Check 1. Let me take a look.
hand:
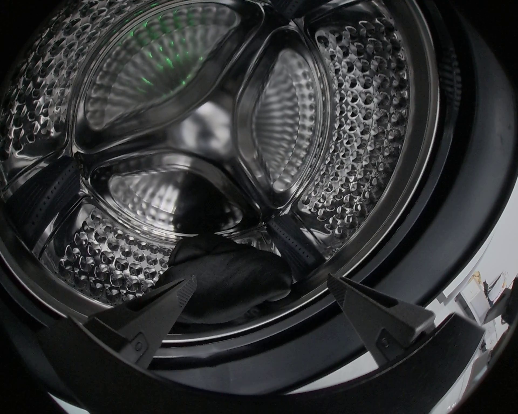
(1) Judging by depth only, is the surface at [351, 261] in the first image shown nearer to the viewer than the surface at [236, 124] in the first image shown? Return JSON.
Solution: {"result": true}
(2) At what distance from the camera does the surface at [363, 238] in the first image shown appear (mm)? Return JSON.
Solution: {"result_mm": 129}
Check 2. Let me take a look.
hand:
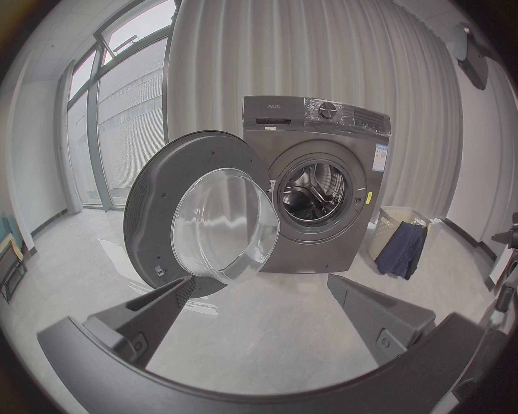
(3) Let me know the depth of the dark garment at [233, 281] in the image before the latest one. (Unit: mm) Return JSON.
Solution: {"result_mm": 139}
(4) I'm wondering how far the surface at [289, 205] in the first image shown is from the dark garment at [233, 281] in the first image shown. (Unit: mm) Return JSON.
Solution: {"result_mm": 260}
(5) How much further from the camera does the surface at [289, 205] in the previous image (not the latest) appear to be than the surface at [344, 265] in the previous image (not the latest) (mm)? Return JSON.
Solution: {"result_mm": 232}
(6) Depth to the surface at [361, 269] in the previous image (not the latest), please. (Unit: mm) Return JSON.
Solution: {"result_mm": 113}
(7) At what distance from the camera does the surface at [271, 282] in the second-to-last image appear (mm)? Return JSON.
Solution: {"result_mm": 141}
